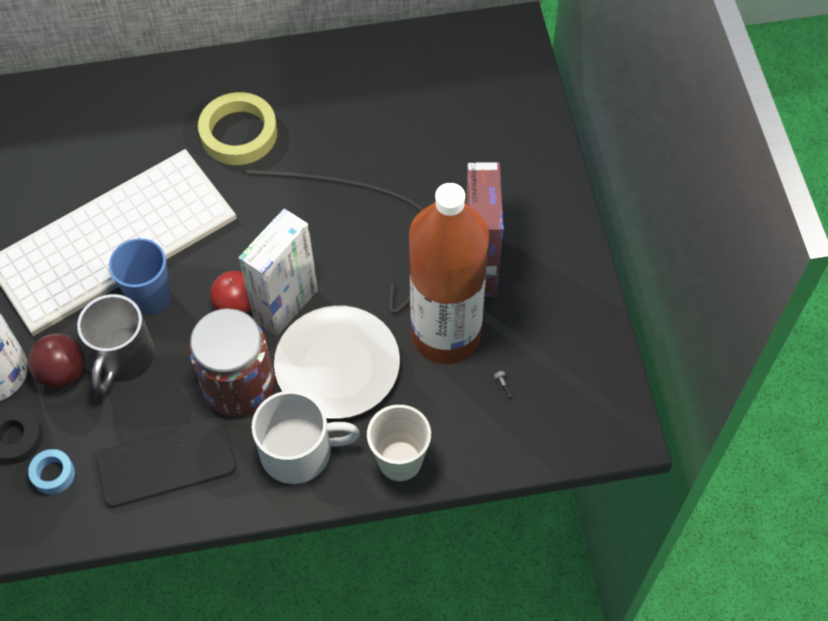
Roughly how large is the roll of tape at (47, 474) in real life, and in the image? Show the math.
Physical size ≈ 4.8 cm
Opposite edges: (33, 484), (69, 460)
Size in the image = sqrt((69 - 33)^2 + (484 - 460)^2) = 43 px
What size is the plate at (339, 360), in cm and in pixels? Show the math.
Physical size ≈ 15.2 cm
Opposite edges: (287, 329), (389, 389)
Size in the image = sqrt((389 - 287)^2 + (389 - 329)^2) = 118 px
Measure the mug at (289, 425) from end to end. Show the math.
Physical size ≈ 10.4 cm
Opposite edges: (266, 400), (326, 465)
Size in the image = sqrt((326 - 266)^2 + (465 - 400)^2) = 88 px
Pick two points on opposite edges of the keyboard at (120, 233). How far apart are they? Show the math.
Physical size ≈ 30.0 cm
Opposite edges: (9, 298), (210, 182)
Size in the image = sqrt((210 - 9)^2 + (298 - 182)^2) = 232 px
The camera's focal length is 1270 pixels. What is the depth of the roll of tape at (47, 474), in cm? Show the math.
Distance from the camera = focal length * physical size / size in the image = 1270 * 4.8 / 43 = 141.8 cm
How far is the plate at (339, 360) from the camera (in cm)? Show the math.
Distance from the camera = focal length * physical size / size in the image = 1270 * 15.2 / 118 = 163.6 cm
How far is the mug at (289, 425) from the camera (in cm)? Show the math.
Distance from the camera = focal length * physical size / size in the image = 1270 * 10.4 / 88 = 150.1 cm
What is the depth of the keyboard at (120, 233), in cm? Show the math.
Distance from the camera = focal length * physical size / size in the image = 1270 * 30.0 / 232 = 164.2 cm
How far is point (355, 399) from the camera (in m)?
1.55
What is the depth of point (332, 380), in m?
1.57
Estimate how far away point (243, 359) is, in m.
1.44
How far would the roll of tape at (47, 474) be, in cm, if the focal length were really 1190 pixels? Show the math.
Distance from the camera = focal length * physical size / size in the image = 1190 * 4.8 / 43 = 132.8 cm
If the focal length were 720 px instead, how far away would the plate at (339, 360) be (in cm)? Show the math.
Distance from the camera = focal length * physical size / size in the image = 720 * 15.2 / 118 = 92.7 cm
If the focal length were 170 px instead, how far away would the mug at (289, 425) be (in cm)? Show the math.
Distance from the camera = focal length * physical size / size in the image = 170 * 10.4 / 88 = 20.1 cm
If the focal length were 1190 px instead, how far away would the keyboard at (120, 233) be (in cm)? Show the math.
Distance from the camera = focal length * physical size / size in the image = 1190 * 30.0 / 232 = 153.9 cm
